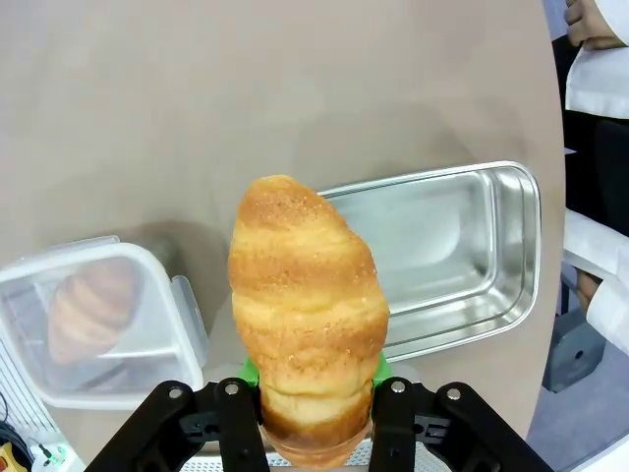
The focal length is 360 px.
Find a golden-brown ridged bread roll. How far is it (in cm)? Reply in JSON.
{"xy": [305, 316], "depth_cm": 9.9}
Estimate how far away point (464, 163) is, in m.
0.257
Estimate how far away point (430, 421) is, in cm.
9.4
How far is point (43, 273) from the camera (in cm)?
25.8
